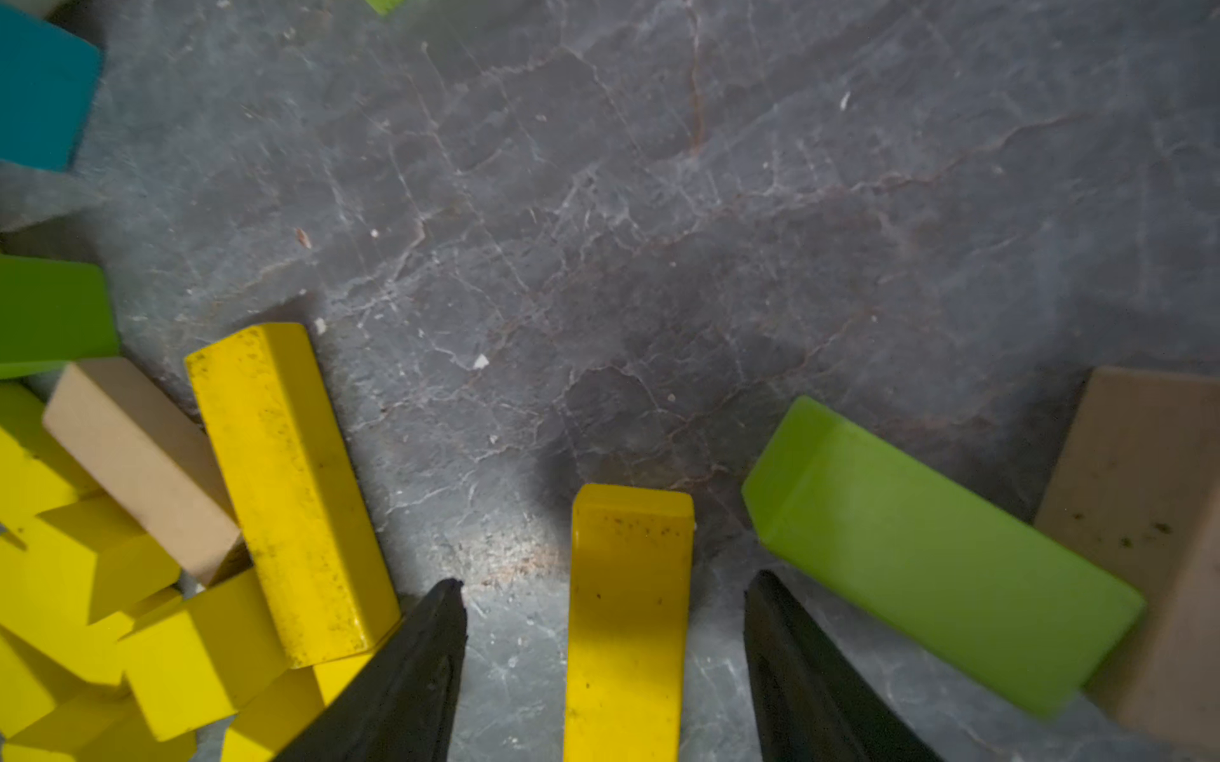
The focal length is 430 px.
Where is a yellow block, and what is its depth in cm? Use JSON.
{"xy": [633, 528], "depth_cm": 10.4}
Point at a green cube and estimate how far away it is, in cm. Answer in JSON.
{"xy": [950, 569], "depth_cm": 7.8}
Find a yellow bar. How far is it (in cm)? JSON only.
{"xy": [201, 655], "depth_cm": 11.1}
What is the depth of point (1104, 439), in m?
0.090
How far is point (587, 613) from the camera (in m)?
0.109
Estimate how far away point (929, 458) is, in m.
0.105
